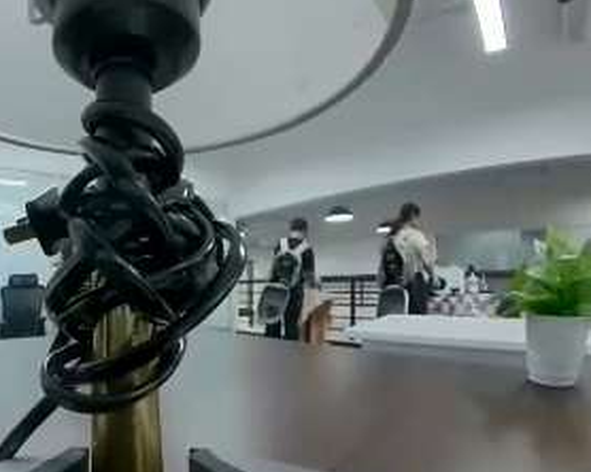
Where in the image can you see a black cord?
(130, 258)

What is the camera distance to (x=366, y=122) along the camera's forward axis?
473.7 centimetres

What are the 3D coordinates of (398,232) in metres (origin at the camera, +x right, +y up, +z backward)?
(0.888, 0.037, -2.994)

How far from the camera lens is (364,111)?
4.723 metres

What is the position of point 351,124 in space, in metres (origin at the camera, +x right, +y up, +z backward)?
(0.840, 1.554, -4.837)

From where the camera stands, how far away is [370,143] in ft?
15.558

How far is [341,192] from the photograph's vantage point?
16.159ft

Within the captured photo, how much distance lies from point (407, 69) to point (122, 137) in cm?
495.5

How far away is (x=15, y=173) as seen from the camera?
2.734 metres

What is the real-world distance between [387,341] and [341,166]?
13.808 ft

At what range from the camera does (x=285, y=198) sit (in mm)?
5357

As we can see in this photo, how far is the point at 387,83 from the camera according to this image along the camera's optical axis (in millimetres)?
4506

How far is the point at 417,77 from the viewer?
14.250ft
